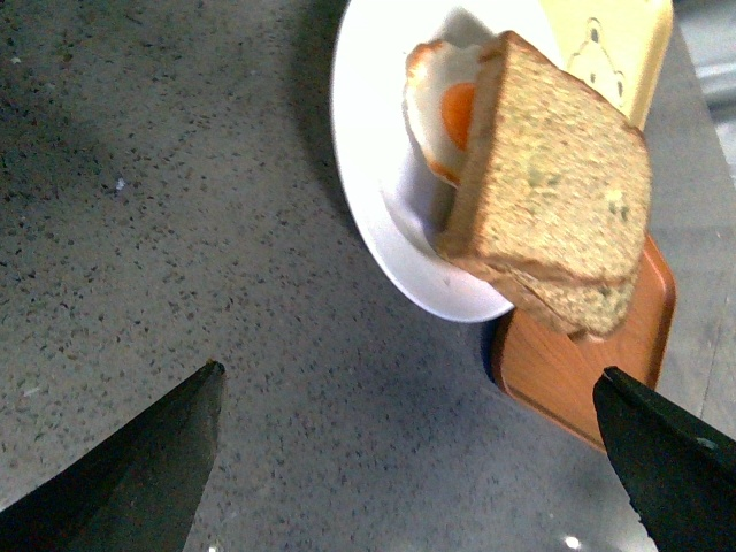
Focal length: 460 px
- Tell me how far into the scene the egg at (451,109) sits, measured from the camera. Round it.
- 0.24 m or so.
